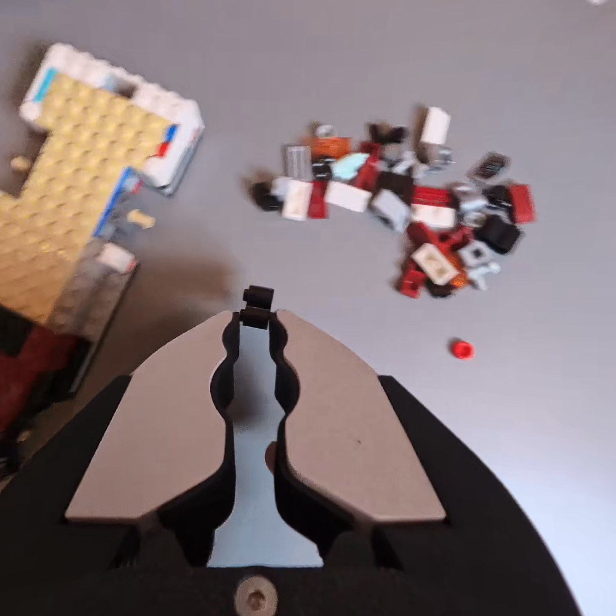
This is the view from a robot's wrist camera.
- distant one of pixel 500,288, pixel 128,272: pixel 500,288
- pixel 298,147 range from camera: 17 centimeters
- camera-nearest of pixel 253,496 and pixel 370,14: pixel 253,496
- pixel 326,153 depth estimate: 17 centimeters
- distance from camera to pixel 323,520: 7 centimeters
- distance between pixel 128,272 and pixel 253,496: 11 centimeters
